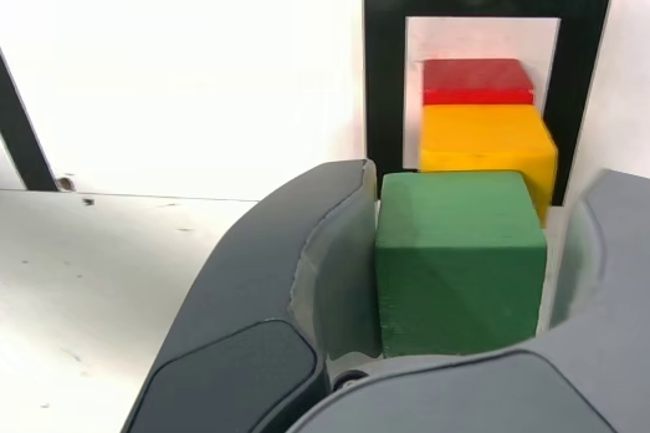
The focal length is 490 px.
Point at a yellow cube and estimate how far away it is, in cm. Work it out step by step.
Location: (487, 148)
Endpoints: (420, 164), (556, 164)
Size in pixels = 556 - 420 = 136 px
Real size ≈ 3.9 cm
Depth = focal length * real size / size in pixels = 490 * 3.9 / 136 = 14.1 cm
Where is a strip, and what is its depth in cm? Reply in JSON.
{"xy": [6, 98], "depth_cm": 23.7}
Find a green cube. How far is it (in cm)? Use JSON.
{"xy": [461, 259], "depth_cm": 11.4}
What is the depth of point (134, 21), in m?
0.211
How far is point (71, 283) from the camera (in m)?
0.302
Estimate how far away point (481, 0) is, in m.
0.193
